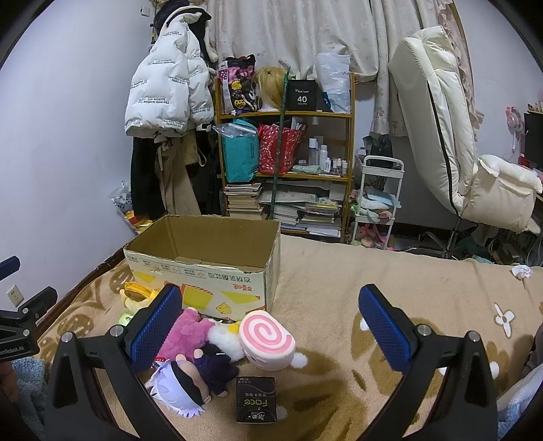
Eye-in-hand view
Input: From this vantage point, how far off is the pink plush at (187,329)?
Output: 0.238 m from the camera.
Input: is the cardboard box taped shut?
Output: No, it's open.
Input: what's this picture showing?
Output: A messy room with plush toys and an open cardboard box on a carpet, seen between the dark and blue parts of grippers.
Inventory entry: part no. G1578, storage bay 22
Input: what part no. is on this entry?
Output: The part number is G1578.
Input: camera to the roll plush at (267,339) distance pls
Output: 0.225 m, roughly.
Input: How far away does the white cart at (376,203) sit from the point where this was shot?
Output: Maybe 0.874 m.
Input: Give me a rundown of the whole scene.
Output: A cluttered room with a tan patterned carpet, where an open cardboard box sits behind a pile of plush toys and a black rectangular pack. Along the back are a shelf loaded with bags, bottles and stacks of papers, a small white rack, and a tall cream padded item. A white puffer jacket hangs at the left, and dark gripper parts with blue pads show in the foreground.
